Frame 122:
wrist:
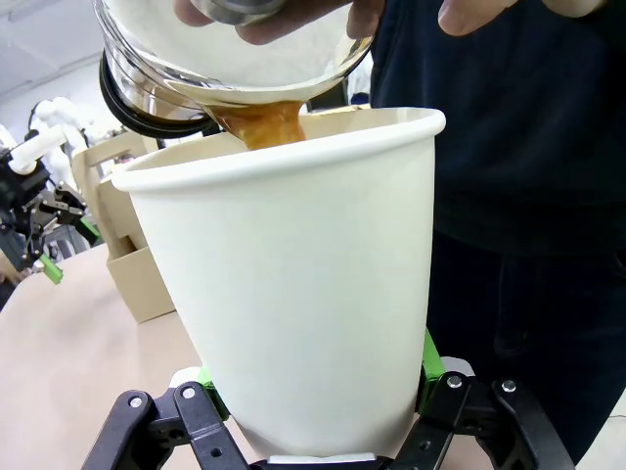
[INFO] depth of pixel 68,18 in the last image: 2.75m.
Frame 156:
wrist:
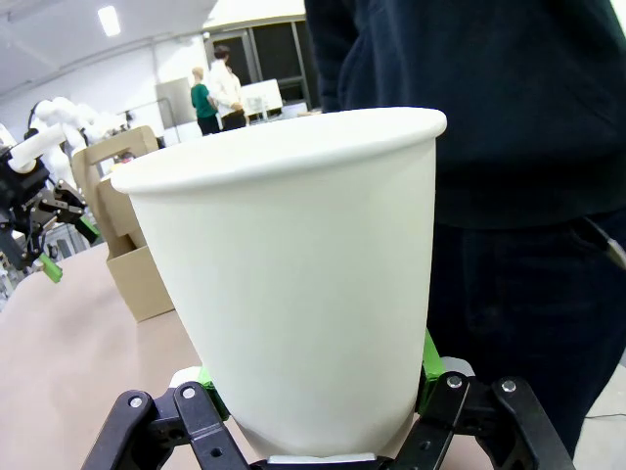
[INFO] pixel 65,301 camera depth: 0.51m.
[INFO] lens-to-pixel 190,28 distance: 4.69m.
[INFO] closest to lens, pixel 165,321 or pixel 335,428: Pixel 335,428.
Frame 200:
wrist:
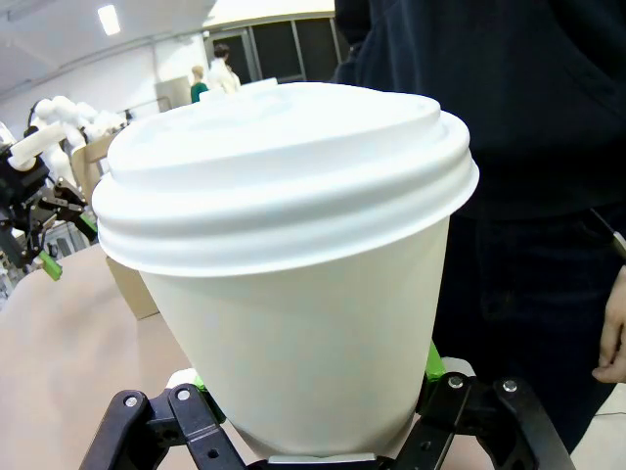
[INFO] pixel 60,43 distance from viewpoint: 3.25m.
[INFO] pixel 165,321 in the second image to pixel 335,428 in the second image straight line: 0.37m.
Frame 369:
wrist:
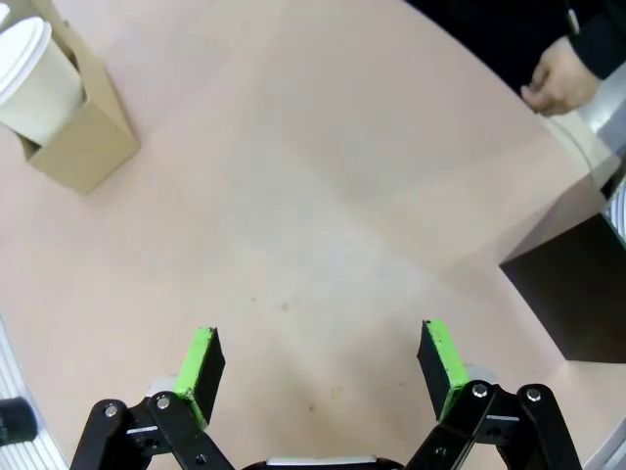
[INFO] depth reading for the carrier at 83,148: 0.27m.
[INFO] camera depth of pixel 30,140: 0.25m.
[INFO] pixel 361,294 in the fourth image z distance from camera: 0.27m.
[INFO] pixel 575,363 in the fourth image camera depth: 0.24m.
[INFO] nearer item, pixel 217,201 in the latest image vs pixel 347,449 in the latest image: Pixel 347,449 in the latest image.
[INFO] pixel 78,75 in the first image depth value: 4.25m.
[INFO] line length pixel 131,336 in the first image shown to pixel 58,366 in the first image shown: 0.11m.
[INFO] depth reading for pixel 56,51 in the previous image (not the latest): 3.41m.
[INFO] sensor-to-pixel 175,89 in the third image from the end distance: 4.96m.
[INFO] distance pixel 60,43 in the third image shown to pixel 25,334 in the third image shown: 4.87m.
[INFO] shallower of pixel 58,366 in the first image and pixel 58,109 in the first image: Pixel 58,366 in the first image.
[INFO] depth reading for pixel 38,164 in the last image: 0.25m.
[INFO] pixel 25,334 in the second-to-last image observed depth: 0.42m.
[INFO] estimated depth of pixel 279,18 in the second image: 5.08m.
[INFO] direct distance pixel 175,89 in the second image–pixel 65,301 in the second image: 5.40m.
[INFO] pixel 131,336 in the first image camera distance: 0.39m.
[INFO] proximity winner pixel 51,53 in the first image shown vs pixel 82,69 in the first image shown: Pixel 51,53 in the first image shown.
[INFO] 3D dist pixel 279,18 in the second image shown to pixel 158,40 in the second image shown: 2.01m.
